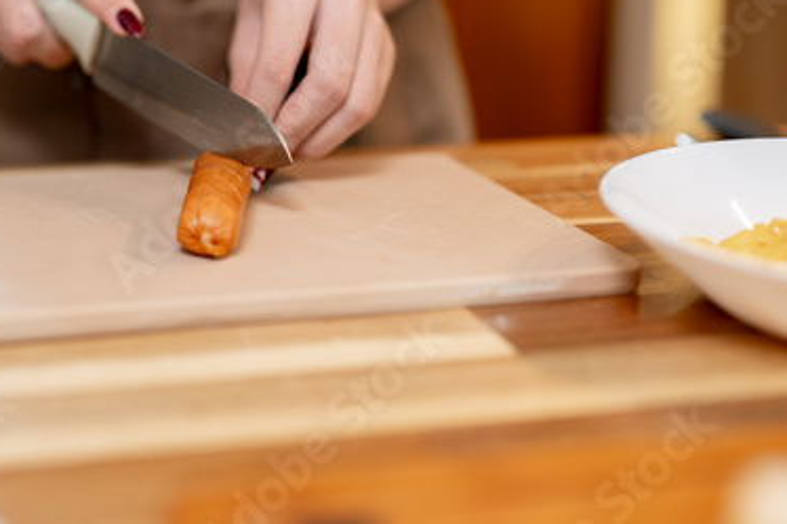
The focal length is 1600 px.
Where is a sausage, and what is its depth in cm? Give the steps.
Pixel: (213, 207)
Edges: (200, 255), (226, 158)
Size in the image = sqrt((226 - 200)^2 + (255 - 158)^2) = 100 px
Real size ≈ 5.6 cm
Depth = focal length * real size / size in the image = 1600 * 5.6 / 100 = 89.6 cm
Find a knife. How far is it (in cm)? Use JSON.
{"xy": [165, 87], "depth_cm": 104.3}
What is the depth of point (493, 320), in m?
0.844
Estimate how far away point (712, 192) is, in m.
0.912
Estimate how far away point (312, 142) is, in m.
1.051
